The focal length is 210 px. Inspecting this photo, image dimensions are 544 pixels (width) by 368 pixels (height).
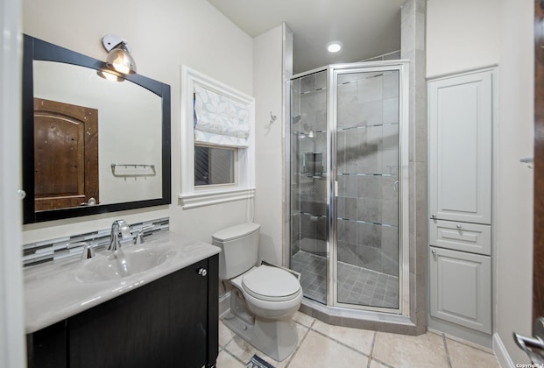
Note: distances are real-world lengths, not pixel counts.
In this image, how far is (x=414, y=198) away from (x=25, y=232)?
2.30 meters

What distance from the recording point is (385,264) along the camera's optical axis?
6.87 ft

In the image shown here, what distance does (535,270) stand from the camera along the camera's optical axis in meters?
0.49

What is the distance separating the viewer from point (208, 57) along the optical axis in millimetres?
1743

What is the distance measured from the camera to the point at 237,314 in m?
1.75

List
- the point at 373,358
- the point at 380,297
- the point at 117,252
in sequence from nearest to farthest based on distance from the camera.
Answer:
the point at 117,252, the point at 373,358, the point at 380,297

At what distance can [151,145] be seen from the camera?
4.52 ft

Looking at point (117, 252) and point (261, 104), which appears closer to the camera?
point (117, 252)

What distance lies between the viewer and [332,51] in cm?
245

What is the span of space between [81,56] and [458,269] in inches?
108

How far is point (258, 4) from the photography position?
1.76 m

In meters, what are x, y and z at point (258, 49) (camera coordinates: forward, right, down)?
(2.13, -0.13, -1.36)

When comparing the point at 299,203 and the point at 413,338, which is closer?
the point at 413,338

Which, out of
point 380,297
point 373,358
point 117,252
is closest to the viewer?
point 117,252

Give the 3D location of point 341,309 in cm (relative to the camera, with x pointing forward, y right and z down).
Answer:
(176, 58, 106)

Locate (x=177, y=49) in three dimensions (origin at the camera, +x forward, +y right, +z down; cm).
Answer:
(152, -68, -97)

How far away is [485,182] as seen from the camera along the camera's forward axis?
1.47 metres

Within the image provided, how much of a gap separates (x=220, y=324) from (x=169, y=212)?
1.04 metres

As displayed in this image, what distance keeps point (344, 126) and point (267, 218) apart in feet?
3.81

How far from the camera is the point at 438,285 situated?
5.32ft

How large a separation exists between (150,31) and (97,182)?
1.02 m

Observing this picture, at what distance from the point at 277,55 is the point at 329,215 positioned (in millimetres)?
1595

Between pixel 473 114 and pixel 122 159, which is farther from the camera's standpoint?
pixel 473 114
